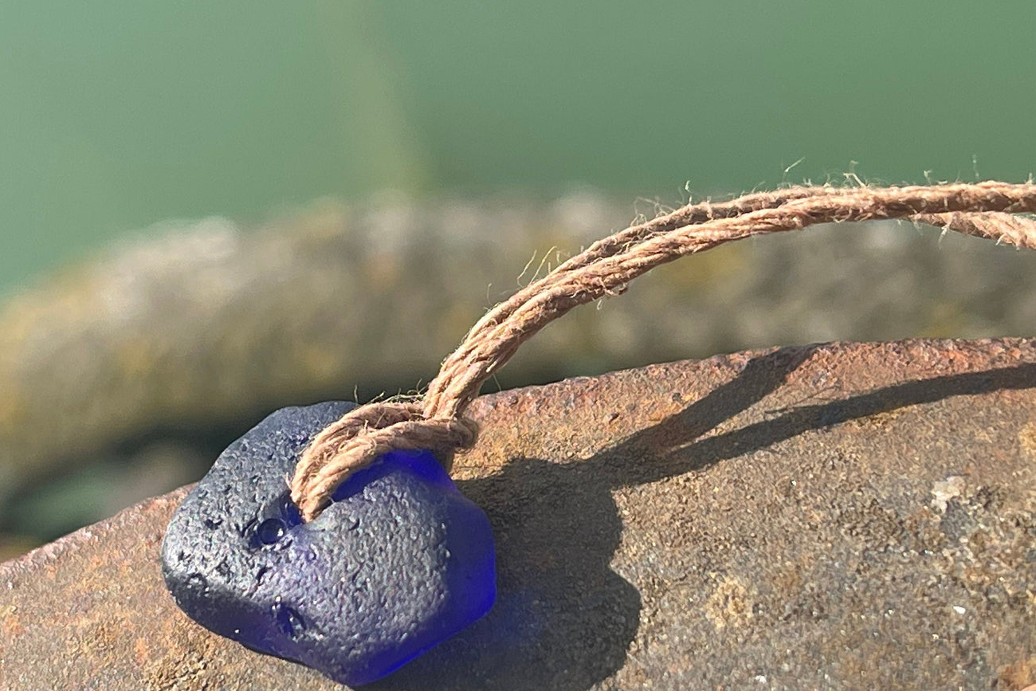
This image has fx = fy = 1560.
In reality, the blue sea glass pendant is 22 millimeters wide.
